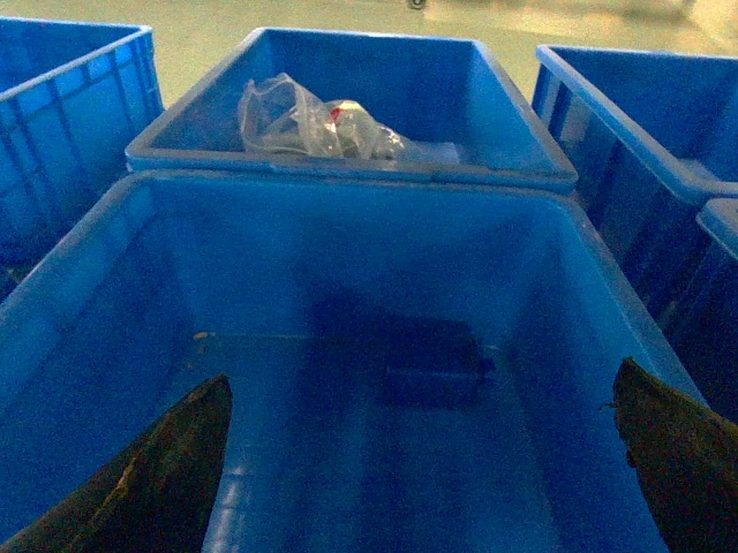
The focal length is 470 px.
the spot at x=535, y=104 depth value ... 0.719m.
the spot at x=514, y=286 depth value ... 0.380m.
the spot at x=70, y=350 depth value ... 0.259m.
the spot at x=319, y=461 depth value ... 0.348m.
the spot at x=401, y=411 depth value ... 0.381m.
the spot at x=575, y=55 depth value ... 0.695m.
